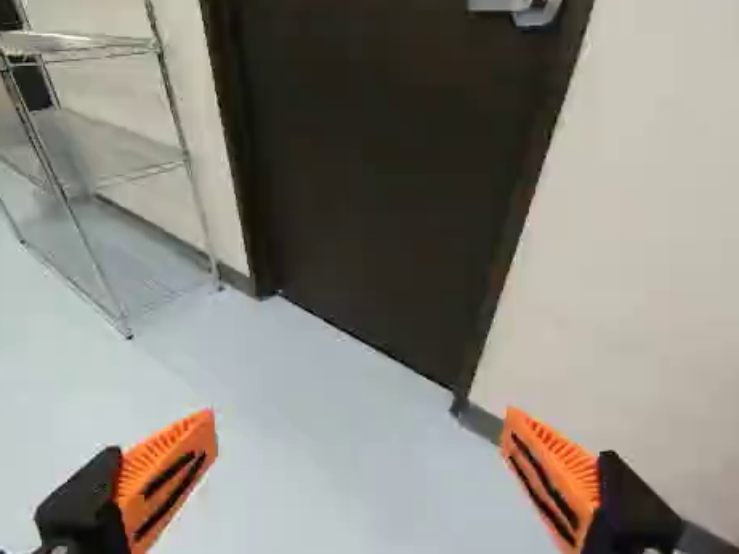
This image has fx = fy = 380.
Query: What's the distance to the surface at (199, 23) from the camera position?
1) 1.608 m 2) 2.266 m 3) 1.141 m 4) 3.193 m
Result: 3)
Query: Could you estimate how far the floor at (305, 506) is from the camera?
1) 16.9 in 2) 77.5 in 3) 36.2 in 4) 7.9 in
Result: 3)
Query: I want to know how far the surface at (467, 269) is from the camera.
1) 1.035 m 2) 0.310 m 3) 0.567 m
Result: 1)
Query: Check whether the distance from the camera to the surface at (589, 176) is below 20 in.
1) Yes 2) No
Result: 2)
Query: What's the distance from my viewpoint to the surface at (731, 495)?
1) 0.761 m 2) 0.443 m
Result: 1)
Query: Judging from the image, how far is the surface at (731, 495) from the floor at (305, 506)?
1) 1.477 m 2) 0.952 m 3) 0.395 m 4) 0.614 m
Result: 2)
